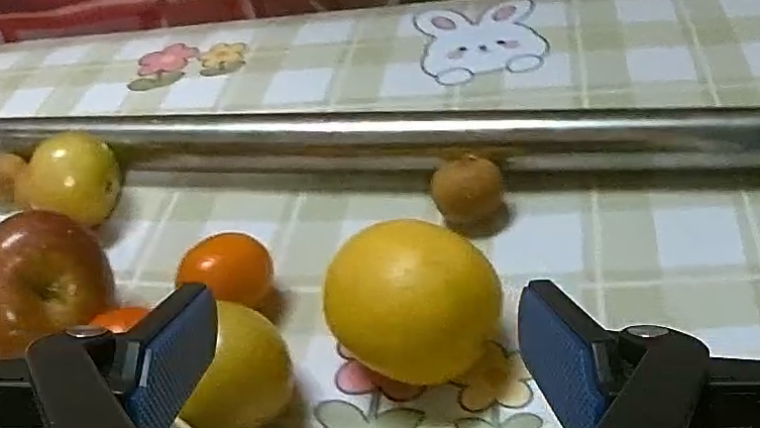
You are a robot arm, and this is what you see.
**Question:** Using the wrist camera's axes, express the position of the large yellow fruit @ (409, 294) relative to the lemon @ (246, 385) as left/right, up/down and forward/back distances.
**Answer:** Right by 0.053 m; up by 0.031 m; forward by 0.001 m.

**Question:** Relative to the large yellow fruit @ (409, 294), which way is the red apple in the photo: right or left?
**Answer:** Left.

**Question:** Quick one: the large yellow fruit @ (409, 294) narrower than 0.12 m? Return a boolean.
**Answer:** True

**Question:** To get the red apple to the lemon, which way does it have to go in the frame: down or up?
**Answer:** Down.

